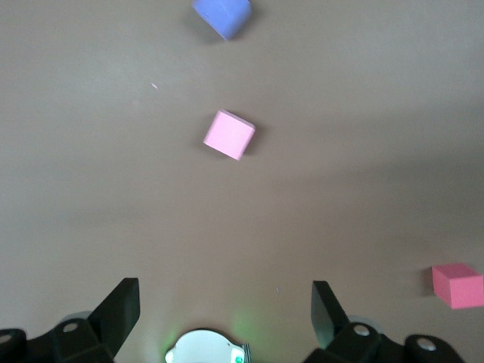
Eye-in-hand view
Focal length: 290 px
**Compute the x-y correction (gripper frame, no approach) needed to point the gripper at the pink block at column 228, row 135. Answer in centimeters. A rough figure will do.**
2 centimeters left / 11 centimeters up

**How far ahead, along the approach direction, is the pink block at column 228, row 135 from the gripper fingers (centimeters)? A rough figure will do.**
33 centimeters

